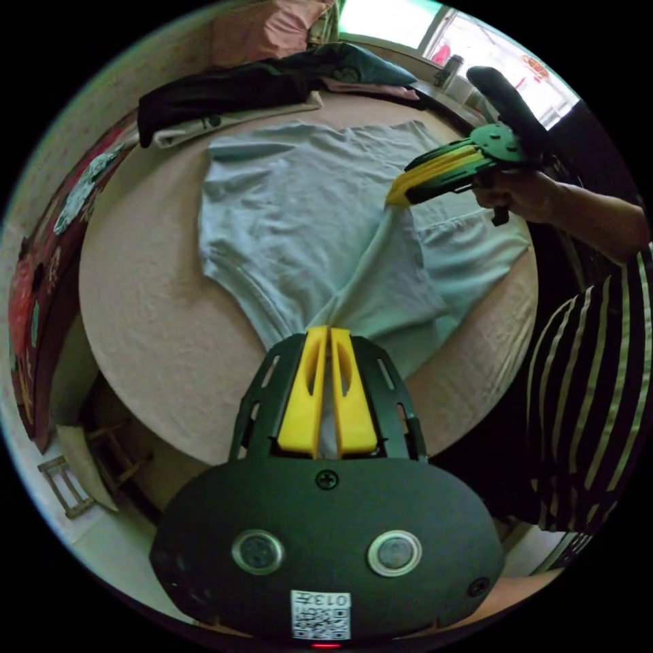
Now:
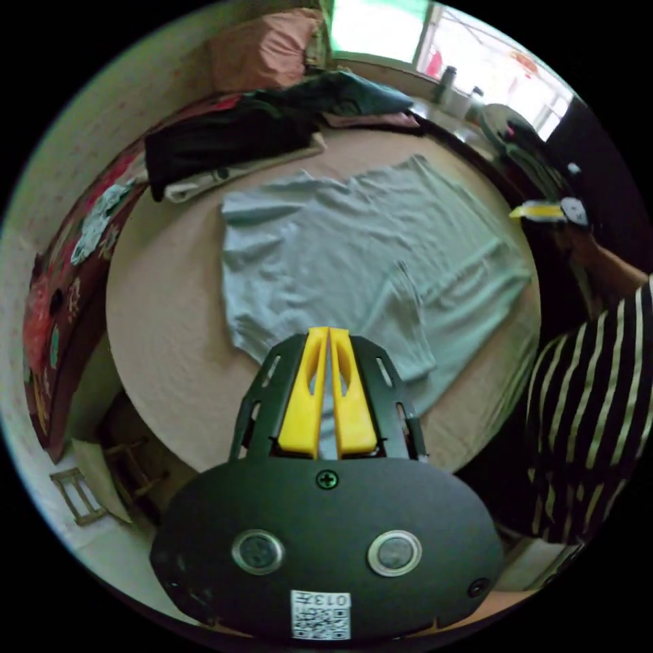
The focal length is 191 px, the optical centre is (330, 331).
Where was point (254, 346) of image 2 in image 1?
[227, 274]
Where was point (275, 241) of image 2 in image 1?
[261, 173]
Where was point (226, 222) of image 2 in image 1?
[212, 158]
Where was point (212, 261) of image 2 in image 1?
[192, 197]
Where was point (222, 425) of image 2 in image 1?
[185, 374]
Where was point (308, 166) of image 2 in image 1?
[303, 117]
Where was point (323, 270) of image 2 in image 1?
[313, 200]
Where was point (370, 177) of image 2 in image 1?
[367, 131]
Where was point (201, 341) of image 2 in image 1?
[170, 275]
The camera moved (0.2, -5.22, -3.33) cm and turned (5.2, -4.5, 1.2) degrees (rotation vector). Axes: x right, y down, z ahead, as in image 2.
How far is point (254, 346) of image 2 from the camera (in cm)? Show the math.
Match in image 1: (227, 274)
Lens distortion: too large to triangulate
Estimated depth ~ 20.5 cm
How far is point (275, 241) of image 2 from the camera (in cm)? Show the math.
Match in image 1: (261, 173)
Lens distortion: too large to triangulate
Estimated depth ~ 23.1 cm
